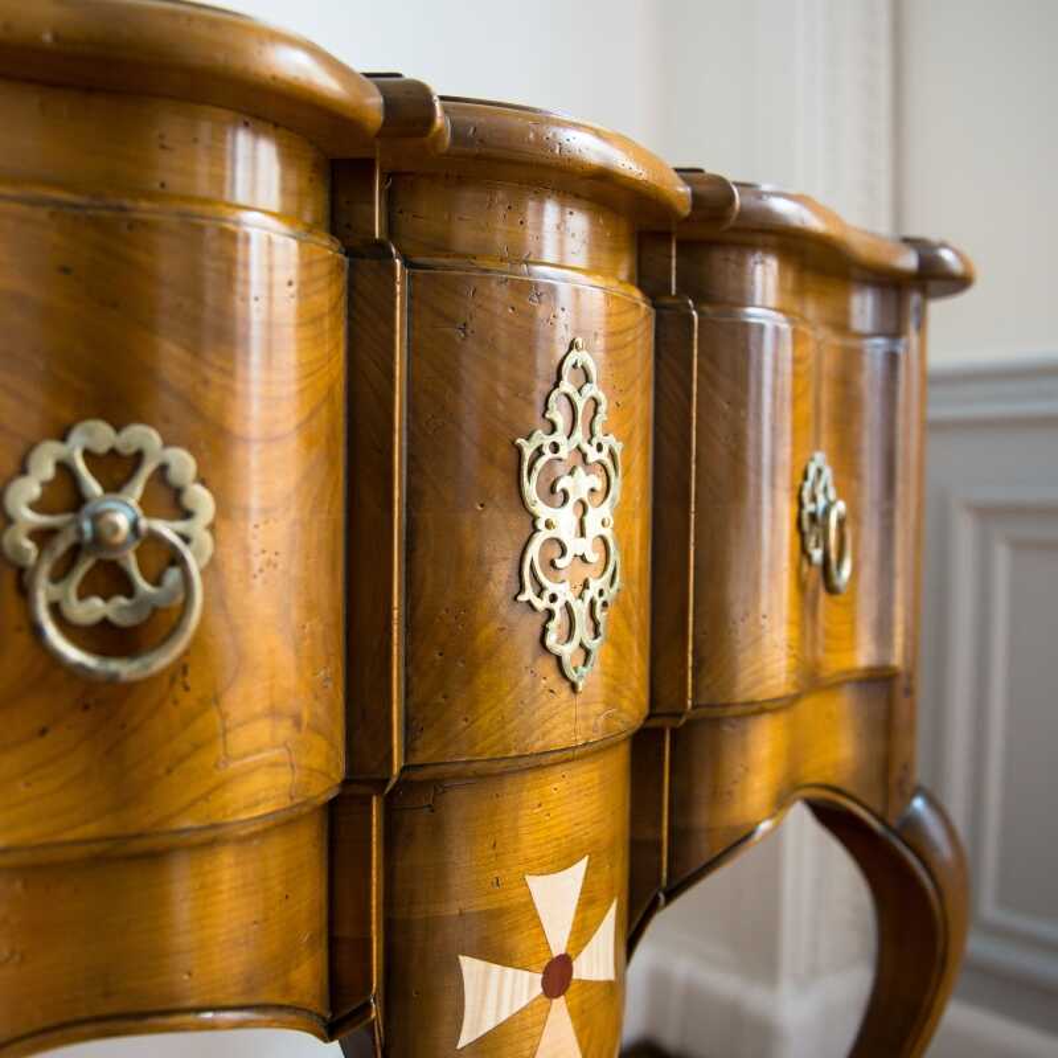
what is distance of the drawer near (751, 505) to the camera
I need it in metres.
Roughly 0.768 m.
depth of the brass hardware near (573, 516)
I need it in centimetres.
Maybe 66.3 cm.
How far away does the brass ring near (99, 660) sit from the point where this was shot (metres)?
Approximately 0.549 m.
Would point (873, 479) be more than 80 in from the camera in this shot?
No
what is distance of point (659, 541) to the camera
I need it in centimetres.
Approximately 75.5 cm.
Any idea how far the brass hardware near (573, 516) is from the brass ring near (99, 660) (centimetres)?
It comes to 18.8 cm.
